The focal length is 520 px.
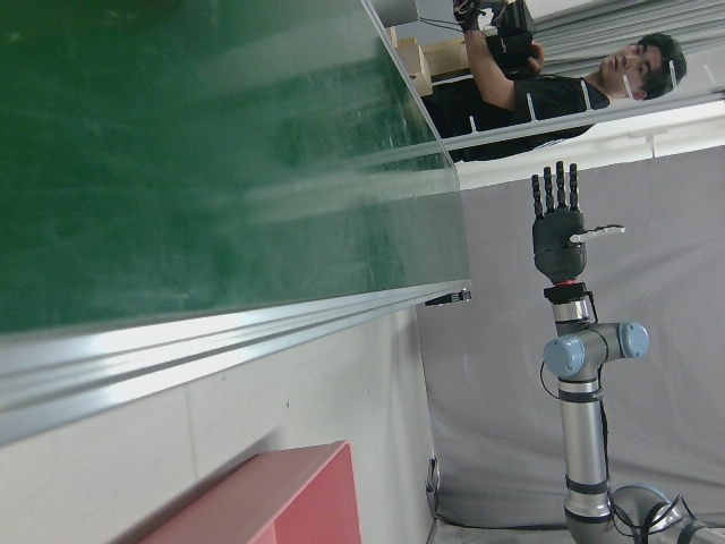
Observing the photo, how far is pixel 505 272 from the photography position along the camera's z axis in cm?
152.6

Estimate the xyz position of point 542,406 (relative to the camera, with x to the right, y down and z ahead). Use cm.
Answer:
(51.0, 38.6, 149.7)

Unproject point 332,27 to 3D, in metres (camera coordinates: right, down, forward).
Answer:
(-0.020, -0.159, 0.340)

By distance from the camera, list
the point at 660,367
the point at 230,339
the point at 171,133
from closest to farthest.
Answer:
the point at 171,133
the point at 230,339
the point at 660,367

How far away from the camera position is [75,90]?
121 mm

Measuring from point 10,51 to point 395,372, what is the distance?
1.197 m

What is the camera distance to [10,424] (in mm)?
101

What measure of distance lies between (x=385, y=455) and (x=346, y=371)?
0.278 m

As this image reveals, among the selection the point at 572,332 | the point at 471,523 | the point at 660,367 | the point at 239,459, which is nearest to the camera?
the point at 239,459

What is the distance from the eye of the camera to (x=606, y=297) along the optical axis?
4.768 ft

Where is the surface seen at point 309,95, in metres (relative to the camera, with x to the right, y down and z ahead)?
(-0.029, -0.094, 0.280)

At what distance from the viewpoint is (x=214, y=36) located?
0.187 meters

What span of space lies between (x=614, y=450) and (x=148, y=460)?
54.44 inches

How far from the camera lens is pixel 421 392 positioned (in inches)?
60.49

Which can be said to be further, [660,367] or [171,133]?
[660,367]

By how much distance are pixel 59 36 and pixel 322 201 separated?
0.170 meters

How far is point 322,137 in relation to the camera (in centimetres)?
29.4

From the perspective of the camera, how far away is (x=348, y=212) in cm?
32.7

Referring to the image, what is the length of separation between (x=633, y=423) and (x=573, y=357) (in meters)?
0.607

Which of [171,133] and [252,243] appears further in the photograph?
[252,243]

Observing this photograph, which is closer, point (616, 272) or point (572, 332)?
point (572, 332)

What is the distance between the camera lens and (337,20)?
355mm

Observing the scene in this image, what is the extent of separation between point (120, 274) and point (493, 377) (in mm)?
1509
